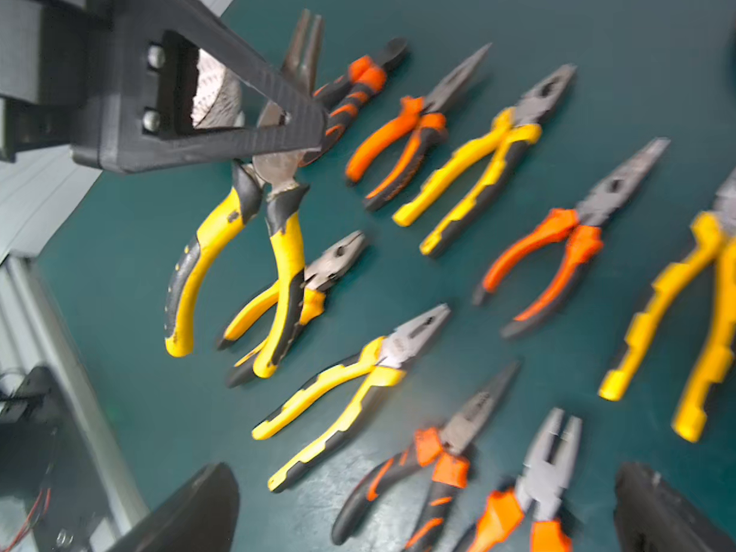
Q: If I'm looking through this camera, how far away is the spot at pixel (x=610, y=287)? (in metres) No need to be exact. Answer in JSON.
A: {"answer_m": 0.25}
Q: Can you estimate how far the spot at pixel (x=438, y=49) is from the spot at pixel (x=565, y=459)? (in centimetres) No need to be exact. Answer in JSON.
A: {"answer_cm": 35}
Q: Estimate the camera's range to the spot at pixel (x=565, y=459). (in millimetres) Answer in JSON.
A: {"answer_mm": 223}
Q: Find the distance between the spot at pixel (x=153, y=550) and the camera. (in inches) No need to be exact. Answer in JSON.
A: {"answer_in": 3}
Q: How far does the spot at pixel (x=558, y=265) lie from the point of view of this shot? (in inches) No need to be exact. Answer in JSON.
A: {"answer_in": 11}
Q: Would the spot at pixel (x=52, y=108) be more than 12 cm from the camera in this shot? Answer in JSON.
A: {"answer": true}
